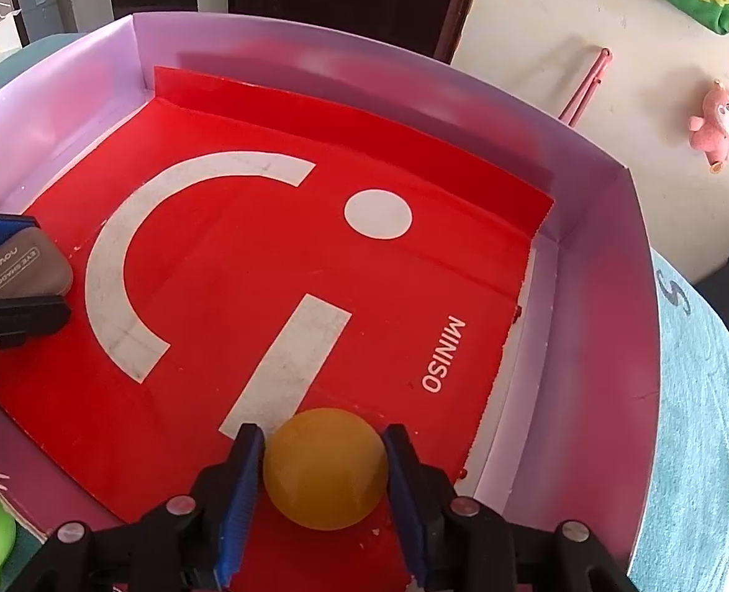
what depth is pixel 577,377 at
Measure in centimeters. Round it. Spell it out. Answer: Twelve centimetres
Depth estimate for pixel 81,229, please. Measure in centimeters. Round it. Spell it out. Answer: Fifteen centimetres
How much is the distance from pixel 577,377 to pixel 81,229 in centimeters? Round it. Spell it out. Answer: Twenty-three centimetres
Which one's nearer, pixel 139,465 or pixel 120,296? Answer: Pixel 139,465
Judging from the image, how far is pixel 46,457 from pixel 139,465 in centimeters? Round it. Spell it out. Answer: Four centimetres
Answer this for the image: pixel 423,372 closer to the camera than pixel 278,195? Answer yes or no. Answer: Yes
